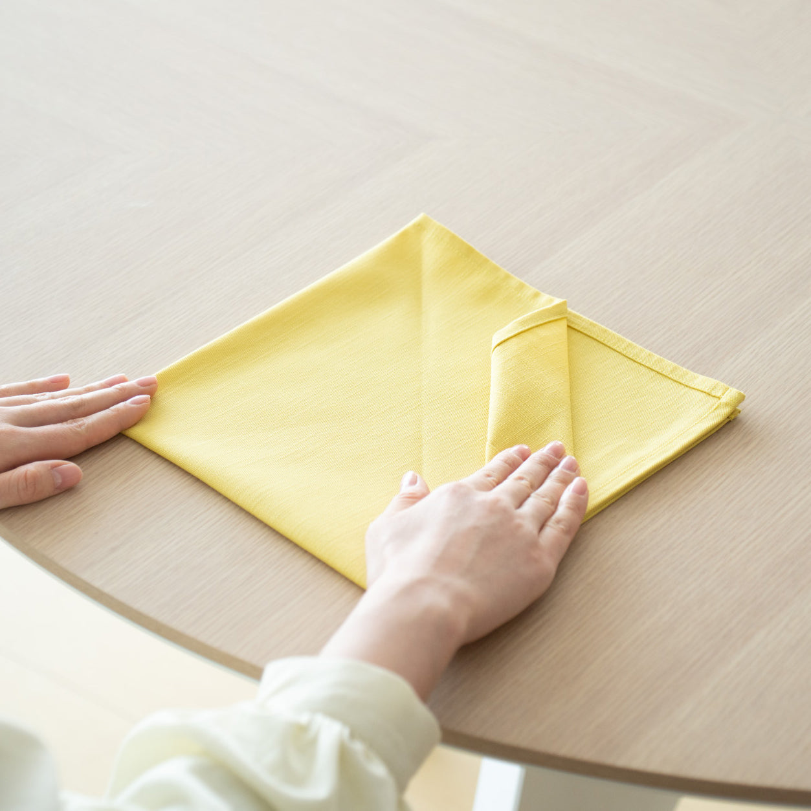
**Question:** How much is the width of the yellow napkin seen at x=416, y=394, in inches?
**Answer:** 8.1 inches

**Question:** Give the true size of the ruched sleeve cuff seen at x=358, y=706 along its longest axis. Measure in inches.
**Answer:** It's about 3.4 inches long.

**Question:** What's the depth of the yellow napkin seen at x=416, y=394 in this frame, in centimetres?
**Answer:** Depth: 80.5 centimetres.

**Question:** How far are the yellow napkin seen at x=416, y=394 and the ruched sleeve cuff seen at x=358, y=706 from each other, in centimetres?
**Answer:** 22.0 centimetres

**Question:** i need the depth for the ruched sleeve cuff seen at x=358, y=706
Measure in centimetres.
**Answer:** Roughly 64.4 centimetres.

